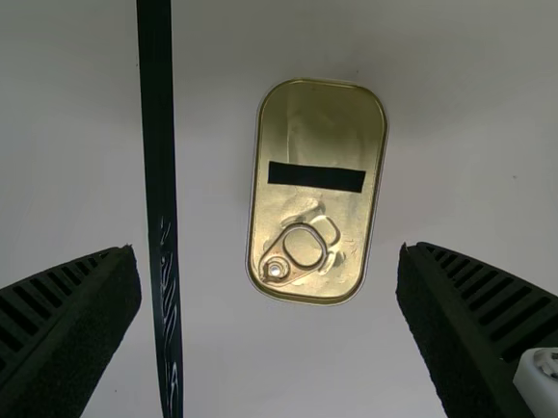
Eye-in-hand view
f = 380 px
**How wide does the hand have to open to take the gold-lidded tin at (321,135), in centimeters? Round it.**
6cm

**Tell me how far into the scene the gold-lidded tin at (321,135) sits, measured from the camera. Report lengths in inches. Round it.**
7in

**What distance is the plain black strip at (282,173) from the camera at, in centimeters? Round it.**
17cm

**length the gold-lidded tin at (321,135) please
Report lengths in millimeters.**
100mm

